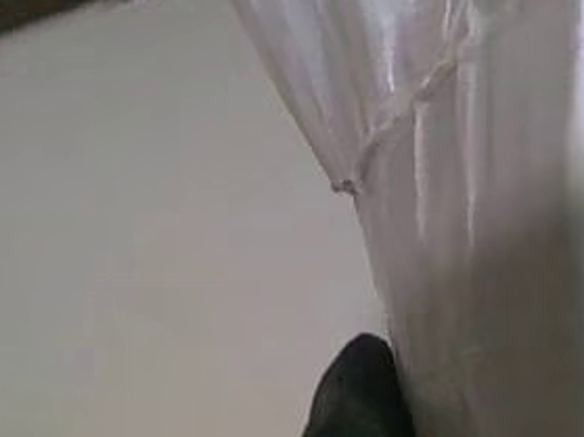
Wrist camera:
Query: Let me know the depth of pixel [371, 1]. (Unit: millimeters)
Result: 89 millimeters
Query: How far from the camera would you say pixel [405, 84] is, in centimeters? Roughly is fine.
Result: 9 centimeters
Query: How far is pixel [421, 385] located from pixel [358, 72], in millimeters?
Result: 38 millimeters
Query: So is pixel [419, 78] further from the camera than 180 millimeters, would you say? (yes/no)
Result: no
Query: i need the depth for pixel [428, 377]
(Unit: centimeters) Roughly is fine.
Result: 7 centimeters
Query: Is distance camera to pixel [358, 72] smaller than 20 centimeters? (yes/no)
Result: yes
